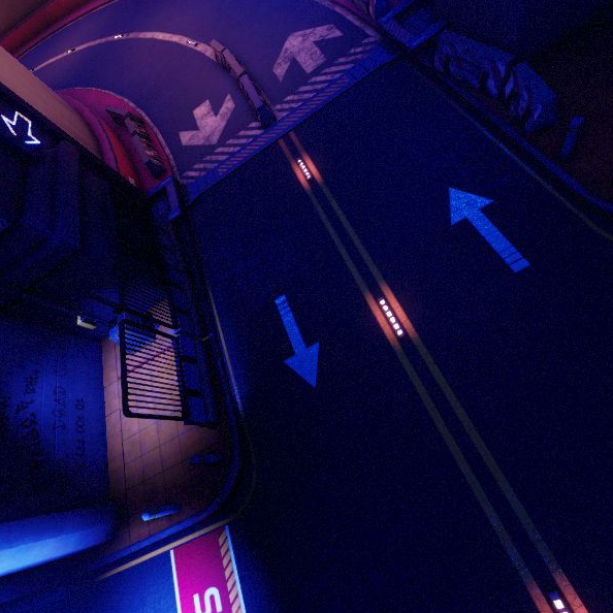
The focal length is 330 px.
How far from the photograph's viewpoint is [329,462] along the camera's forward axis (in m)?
7.74

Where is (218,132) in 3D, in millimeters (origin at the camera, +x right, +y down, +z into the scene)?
(-3841, -7556, 14200)

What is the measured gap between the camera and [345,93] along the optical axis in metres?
11.8

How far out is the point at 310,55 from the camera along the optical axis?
13454 mm

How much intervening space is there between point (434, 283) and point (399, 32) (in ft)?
30.2

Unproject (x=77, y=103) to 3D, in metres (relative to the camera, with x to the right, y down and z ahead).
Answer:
(-12.80, -11.35, 18.19)

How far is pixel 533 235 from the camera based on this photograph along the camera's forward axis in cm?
765

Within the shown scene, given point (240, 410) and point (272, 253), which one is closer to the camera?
point (240, 410)

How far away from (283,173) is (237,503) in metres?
10.2

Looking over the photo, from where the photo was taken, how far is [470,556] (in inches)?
244

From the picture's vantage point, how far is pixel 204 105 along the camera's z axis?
1540 centimetres

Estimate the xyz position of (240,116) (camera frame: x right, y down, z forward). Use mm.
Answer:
(-2802, -8120, 13937)

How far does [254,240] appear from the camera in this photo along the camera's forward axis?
11119 mm

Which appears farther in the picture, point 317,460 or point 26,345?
point 26,345

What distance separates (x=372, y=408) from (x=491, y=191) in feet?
20.4

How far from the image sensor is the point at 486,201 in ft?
27.4

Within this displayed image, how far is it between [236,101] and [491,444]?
617 inches

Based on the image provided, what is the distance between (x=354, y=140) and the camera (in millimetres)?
10852

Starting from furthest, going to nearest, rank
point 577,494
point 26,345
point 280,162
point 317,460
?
1. point 280,162
2. point 26,345
3. point 317,460
4. point 577,494

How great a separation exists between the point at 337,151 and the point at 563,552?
11274 millimetres

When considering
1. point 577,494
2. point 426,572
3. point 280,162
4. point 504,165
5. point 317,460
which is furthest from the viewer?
point 280,162

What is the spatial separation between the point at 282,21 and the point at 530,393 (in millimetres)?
18208

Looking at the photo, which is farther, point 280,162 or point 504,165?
point 280,162
